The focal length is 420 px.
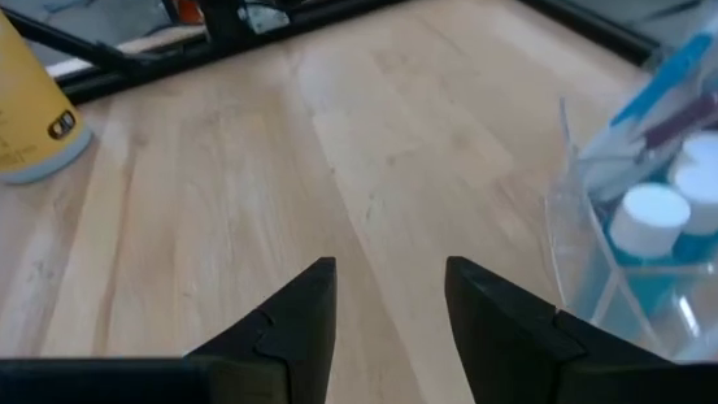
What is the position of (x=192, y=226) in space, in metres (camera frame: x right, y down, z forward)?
(-0.140, 0.021, 0.349)

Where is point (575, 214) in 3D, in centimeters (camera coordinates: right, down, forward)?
(14.5, 0.9, 28.4)

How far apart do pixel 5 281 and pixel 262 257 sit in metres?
0.229

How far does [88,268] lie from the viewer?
1.099 feet

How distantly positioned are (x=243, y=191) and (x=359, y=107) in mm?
147

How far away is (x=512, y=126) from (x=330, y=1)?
37.2 centimetres

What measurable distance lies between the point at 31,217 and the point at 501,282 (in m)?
0.466

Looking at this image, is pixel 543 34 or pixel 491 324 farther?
pixel 543 34

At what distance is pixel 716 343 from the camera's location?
6.16 inches

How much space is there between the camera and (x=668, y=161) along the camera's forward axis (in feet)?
0.667

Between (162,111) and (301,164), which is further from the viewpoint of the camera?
(162,111)

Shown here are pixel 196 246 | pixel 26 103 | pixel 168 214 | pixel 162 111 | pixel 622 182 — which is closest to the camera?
pixel 622 182

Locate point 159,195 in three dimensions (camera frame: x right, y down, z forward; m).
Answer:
(-0.187, -0.006, 0.387)

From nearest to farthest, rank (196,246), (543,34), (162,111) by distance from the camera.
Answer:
(196,246), (543,34), (162,111)

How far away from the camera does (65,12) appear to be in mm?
2978

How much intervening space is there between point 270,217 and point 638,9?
250.1cm

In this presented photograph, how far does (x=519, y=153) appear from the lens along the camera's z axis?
13.33 inches

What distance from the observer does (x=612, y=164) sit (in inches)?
9.17

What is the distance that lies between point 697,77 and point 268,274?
0.271 metres

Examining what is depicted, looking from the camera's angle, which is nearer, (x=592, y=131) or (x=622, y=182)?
(x=622, y=182)

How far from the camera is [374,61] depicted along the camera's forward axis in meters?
0.488

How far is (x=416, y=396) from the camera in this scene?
0.224 metres

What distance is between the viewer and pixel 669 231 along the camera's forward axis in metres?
0.164
